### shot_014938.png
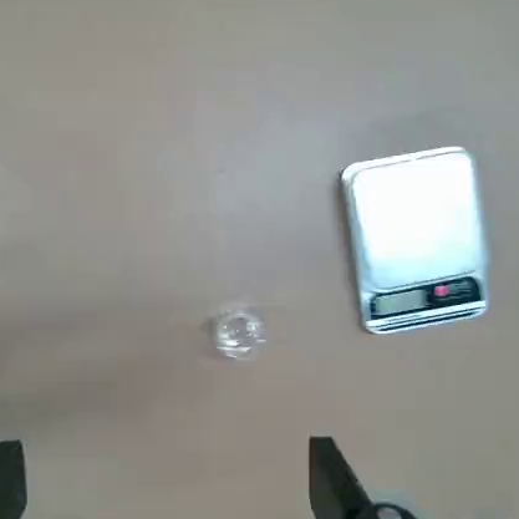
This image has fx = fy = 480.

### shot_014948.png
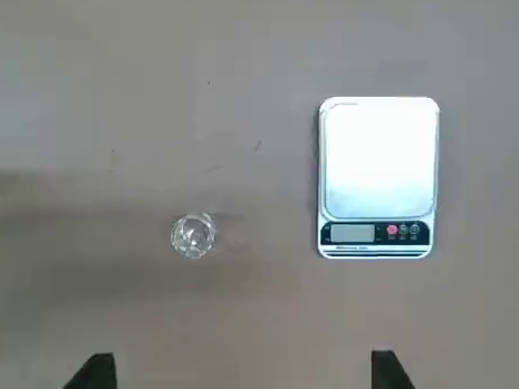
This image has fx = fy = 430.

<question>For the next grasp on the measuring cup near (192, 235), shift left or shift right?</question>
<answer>Left</answer>
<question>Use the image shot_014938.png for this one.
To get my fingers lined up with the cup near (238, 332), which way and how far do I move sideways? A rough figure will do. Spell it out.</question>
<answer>Right: six centimetres</answer>
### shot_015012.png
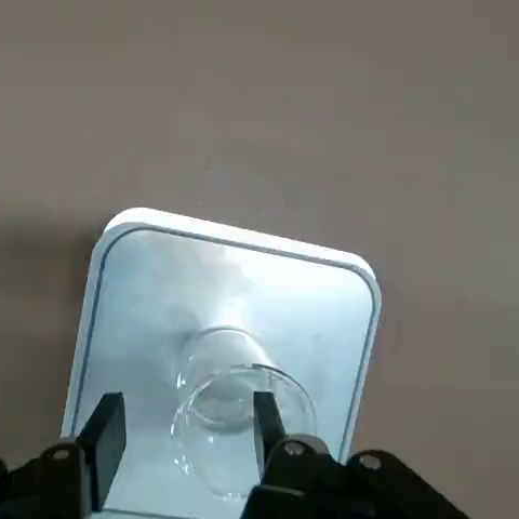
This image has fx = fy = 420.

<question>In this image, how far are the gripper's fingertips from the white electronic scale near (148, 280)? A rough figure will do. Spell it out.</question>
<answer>Seven centimetres</answer>
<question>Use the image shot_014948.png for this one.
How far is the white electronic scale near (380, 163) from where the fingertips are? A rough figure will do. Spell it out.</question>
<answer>Forty-one centimetres</answer>
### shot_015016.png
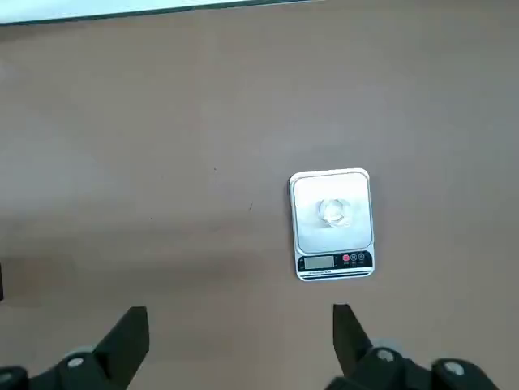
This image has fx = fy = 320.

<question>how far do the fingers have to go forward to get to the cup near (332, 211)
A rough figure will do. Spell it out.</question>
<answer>Forty-one centimetres</answer>
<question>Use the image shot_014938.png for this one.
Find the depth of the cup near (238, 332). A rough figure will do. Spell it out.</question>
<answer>Fifty-eight centimetres</answer>
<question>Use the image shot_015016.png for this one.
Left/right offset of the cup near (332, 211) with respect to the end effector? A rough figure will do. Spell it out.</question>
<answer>Right: fourteen centimetres</answer>
